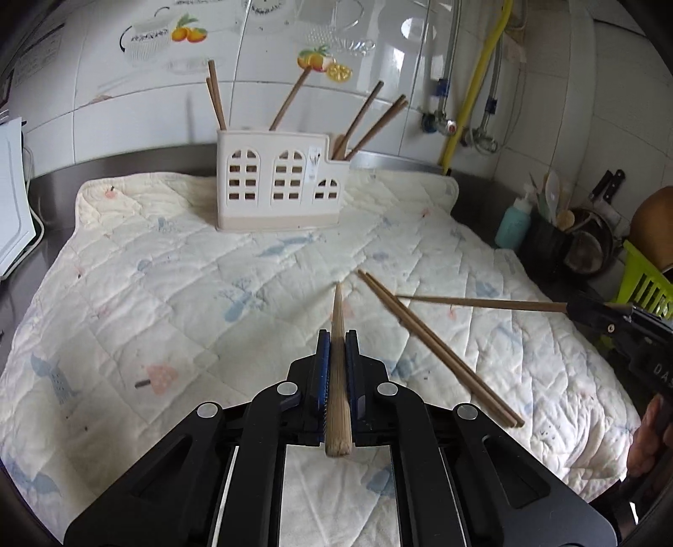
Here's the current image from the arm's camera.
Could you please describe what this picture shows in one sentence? A black gripper holds a wooden chopstick above a pale quilted mat, with more chopsticks lying on the mat and standing in a white holder against a tiled wall.
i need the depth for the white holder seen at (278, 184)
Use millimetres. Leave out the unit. 330
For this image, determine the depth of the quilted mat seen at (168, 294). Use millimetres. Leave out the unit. 220
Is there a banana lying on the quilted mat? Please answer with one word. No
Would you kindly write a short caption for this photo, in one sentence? A gripper sorts wooden chopsticks on a kitchen counter.
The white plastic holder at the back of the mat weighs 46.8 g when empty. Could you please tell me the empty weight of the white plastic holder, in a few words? 46.8 g
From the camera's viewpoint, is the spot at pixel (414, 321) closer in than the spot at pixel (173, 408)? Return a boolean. False
